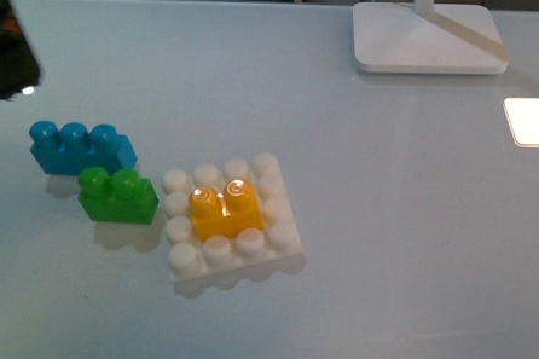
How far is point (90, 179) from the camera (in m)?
0.462
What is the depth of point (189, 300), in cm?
45.6
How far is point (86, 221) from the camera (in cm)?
49.3
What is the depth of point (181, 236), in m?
0.459
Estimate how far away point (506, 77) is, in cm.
67.5
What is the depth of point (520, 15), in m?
0.914
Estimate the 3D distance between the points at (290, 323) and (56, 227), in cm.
26.9
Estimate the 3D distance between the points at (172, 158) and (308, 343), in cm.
28.4
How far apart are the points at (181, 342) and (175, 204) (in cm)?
13.6
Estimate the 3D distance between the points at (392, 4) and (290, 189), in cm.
41.1
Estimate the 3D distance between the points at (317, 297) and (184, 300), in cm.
12.8
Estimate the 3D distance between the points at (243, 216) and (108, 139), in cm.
18.2
